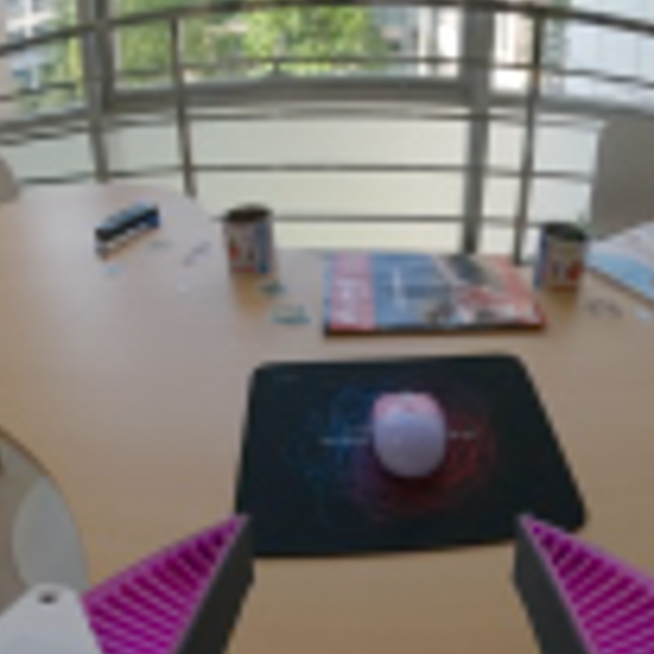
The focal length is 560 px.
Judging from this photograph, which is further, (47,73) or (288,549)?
(47,73)

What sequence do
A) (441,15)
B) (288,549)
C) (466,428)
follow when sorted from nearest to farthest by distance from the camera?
1. (288,549)
2. (466,428)
3. (441,15)

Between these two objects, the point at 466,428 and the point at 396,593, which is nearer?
the point at 396,593

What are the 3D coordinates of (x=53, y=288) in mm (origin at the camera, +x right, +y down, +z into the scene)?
(-436, -59, 806)

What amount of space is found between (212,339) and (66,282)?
0.32 meters

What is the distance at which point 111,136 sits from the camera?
2.10 m

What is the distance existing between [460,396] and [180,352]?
327mm

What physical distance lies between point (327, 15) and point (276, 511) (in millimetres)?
1831

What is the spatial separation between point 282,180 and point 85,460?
1.76 meters

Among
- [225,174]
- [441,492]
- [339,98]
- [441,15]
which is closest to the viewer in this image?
[441,492]

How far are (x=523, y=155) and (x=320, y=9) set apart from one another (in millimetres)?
919

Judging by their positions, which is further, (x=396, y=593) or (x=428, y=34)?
(x=428, y=34)

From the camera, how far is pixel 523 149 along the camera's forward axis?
1.88m

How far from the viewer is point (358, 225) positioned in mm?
2182

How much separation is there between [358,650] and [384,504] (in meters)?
0.14

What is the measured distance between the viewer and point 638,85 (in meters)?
1.71

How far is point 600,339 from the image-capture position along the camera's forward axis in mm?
634

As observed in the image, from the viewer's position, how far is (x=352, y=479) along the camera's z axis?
1.561ft

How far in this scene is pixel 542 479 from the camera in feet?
1.50

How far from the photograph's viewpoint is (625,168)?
146.7 cm

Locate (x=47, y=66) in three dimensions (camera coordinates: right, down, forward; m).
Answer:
(-1.224, -1.095, 1.964)

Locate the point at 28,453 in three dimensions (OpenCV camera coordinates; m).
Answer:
(-0.321, 0.134, 0.520)

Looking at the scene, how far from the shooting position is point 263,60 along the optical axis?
1.87 m
